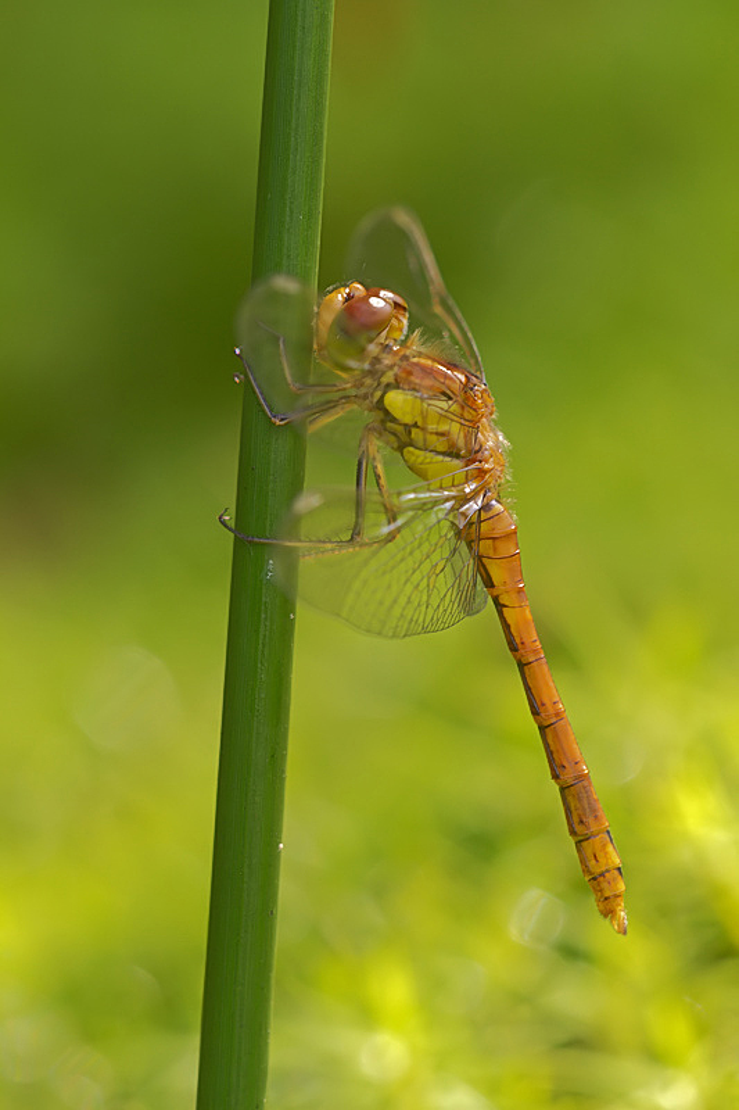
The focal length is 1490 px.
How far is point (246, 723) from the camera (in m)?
0.061
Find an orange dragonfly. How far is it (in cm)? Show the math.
Pixel: (433, 514)
Endpoints: (333, 292), (616, 930)
Size in the image = sqrt((616 - 333)**2 + (930 - 292)**2) = 698 px
Actual size ~ 4.0 cm
Distance = focal length * actual size / size in the image = 1490 * 4.0 / 698 = 8.5 cm
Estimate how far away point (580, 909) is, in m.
0.097
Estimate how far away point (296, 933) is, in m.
0.102
